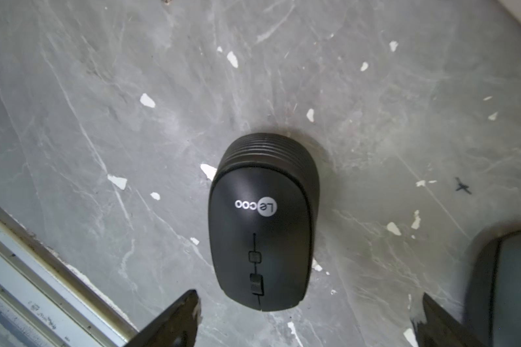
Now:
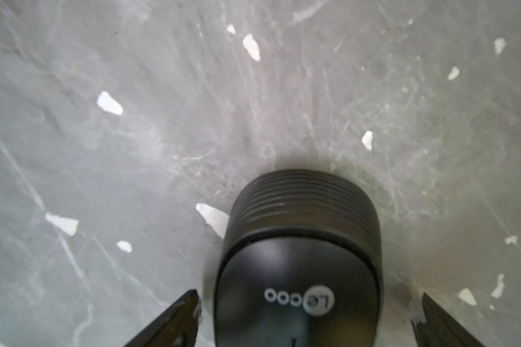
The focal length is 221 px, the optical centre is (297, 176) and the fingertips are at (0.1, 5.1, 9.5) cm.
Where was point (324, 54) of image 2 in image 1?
[278, 60]
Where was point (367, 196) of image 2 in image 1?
[308, 151]
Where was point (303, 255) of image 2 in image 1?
[256, 179]
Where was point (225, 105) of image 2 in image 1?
[217, 97]
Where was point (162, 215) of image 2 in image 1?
[179, 173]
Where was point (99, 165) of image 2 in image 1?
[140, 141]
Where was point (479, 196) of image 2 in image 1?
[392, 151]
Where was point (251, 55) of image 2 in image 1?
[232, 64]
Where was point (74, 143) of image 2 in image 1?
[126, 127]
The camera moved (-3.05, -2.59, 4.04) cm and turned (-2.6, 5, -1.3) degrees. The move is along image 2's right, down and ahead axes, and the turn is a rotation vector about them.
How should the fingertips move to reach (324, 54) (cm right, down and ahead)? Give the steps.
Same point in image 1: (278, 60)
Lens distortion: small
Corrected for the turn = (278, 60) rotated by (2.6, -5, 1.3) degrees = (260, 45)
Shift in x = 260 - 324 = -64 px
Pixels from centre = 260 - 297 = -37 px
Depth = (focal length × move right - pixels from centre × move ahead) / shift = (221 × (-3.05) - (-37) × 4.04) / (-64) = (-674.05 - (-149.48)) / (-64) = -524.57 / (-64) = 8.2 cm
Right of the camera ≈ 1.0 cm
Down from the camera ≈ -4.2 cm
From the fingertips = (right, down, depth) - fingertips = (1.0, -4.2, 8.2) - (0.1, 5.1, 9.5) = (0.9, -9.3, -1.3) cm
Would closing now pinch that exact spot? no
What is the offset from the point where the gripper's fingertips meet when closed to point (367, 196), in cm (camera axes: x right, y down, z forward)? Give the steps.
Same point in image 1: (308, 151)
Lens distortion: small
Corrected for the turn = (308, 151) rotated by (2.6, -5, 1.3) degrees = (289, 141)
Shift in x = 289 - 367 = -78 px
Pixels from centre = 289 - 297 = -8 px
Depth = (focal length × move right - pixels from centre × move ahead) / shift = (221 × (-3.05) - (-8) × 4.04) / (-78) = (-674.05 - (-32.32)) / (-78) = -641.73 / (-78) = 8.2 cm
Right of the camera = (x - centre x) × depth / focal length = (367 - 297) × 8.2 / 221 = 2.6 cm
Down from the camera = (y - centre y) × depth / focal length = (196 - 176) × 8.2 / 221 = 0.7 cm
From the fingertips = (right, down, depth) - fingertips = (2.6, 0.7, 8.2) - (0.1, 5.1, 9.5) = (2.5, -4.4, -1.3) cm
Would closing now pinch that exact spot? no
